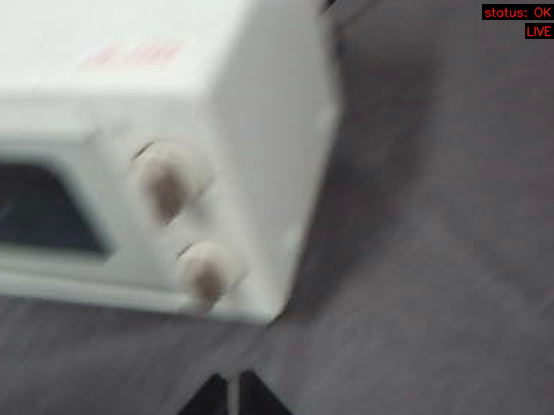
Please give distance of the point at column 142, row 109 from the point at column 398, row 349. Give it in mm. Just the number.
218
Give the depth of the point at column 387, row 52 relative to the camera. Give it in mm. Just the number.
613
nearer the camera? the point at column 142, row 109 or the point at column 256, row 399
point at column 256, row 399
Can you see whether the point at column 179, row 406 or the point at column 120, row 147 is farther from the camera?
point at column 179, row 406
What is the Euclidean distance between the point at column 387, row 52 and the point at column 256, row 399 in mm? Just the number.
545
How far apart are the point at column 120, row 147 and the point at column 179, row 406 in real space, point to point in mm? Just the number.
175
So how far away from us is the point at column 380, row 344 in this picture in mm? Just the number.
406
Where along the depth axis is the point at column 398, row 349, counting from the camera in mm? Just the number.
402
